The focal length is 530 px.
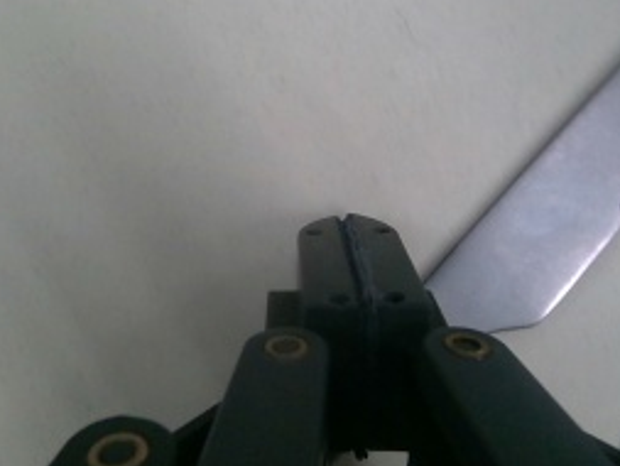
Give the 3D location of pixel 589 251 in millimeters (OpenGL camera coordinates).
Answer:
(56, -4, -108)

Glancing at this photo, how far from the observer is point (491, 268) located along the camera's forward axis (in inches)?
4.32

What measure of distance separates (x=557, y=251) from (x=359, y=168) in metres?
0.043

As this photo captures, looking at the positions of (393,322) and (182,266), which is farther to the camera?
(182,266)

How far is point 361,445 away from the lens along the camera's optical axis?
79mm

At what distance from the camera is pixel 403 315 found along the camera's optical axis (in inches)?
3.00

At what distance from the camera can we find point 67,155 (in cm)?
11.8

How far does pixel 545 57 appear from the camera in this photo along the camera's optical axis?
11.0 cm

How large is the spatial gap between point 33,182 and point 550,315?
115 mm

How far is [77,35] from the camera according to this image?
119 millimetres

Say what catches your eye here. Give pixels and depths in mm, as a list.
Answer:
- serrated steel knife [608, 145]: 108 mm
- beige tray [18, 121]: 119 mm

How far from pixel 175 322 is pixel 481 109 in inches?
3.10

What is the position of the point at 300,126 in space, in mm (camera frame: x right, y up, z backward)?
(-2, 23, -114)

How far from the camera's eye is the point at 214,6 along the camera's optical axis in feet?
0.382

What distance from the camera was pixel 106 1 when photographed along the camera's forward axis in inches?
4.66

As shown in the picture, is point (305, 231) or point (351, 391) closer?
point (351, 391)

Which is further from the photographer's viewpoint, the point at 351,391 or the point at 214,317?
the point at 214,317

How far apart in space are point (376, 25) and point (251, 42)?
0.089 feet
